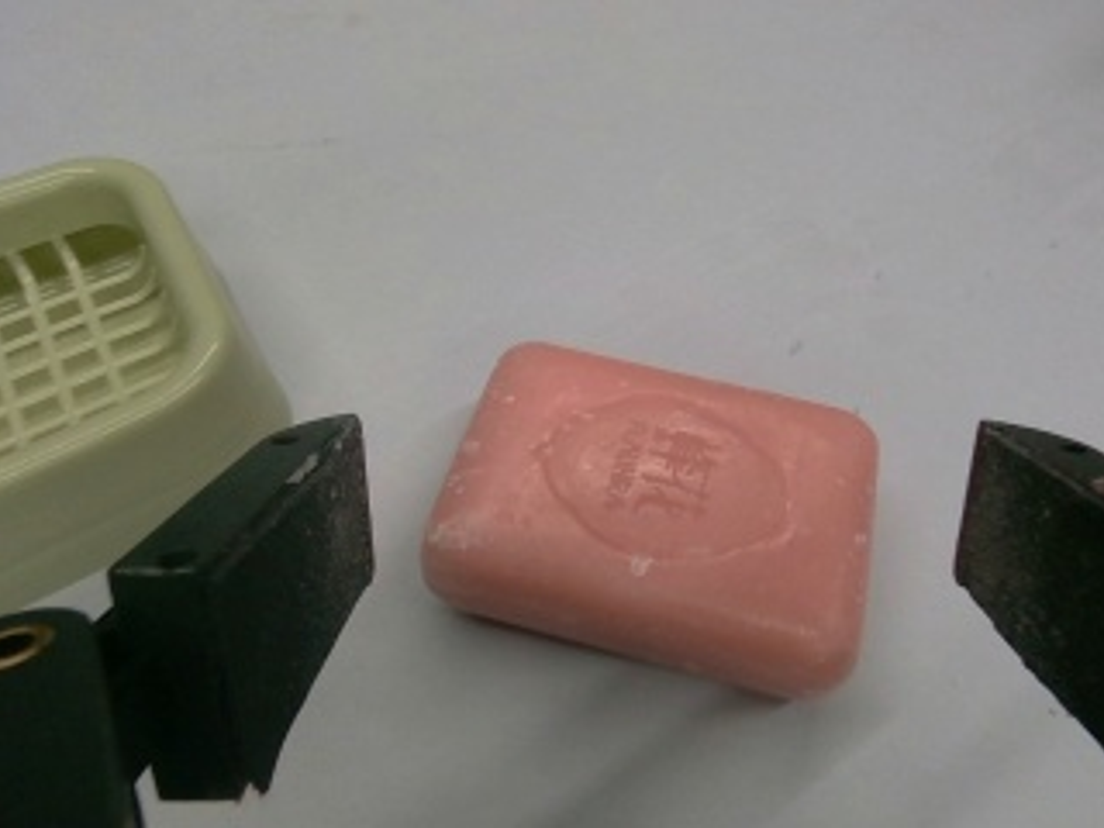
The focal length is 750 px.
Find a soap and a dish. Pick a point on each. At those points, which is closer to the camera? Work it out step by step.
Soap: pixel (653, 515), depth ~ 12.8 cm
Dish: pixel (22, 367), depth ~ 15.9 cm
Compare the depths: 12.8 < 15.9
Closer: soap
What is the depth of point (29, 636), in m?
0.061
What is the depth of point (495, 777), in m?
0.130
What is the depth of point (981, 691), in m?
0.140
